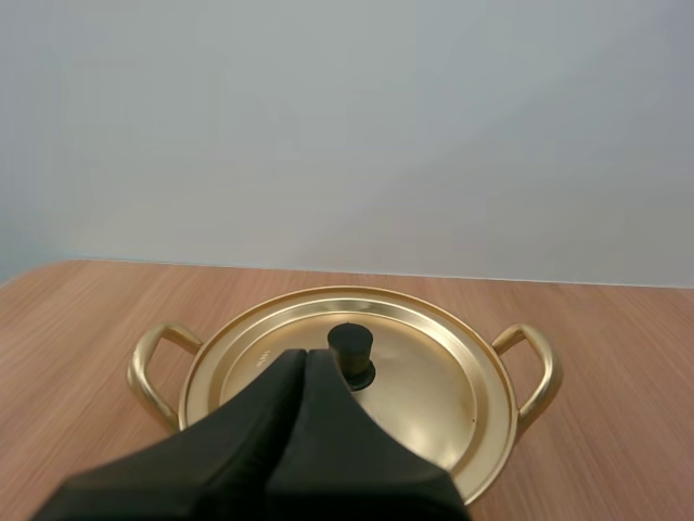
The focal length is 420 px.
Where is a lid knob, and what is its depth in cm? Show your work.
Position in the image: (350, 341)
Edges: (343, 323), (370, 383)
Apparent size = sqrt((370 - 343)^2 + (383 - 323)^2) = 66 px
Actual size: about 3.3 cm
Depth = focal length * actual size / apparent size = 420 * 3.3 / 66 = 21.0 cm
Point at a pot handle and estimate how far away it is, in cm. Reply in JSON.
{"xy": [171, 331], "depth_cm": 23.0}
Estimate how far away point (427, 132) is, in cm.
37.5
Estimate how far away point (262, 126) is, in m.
0.377
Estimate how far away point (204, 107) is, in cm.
37.0
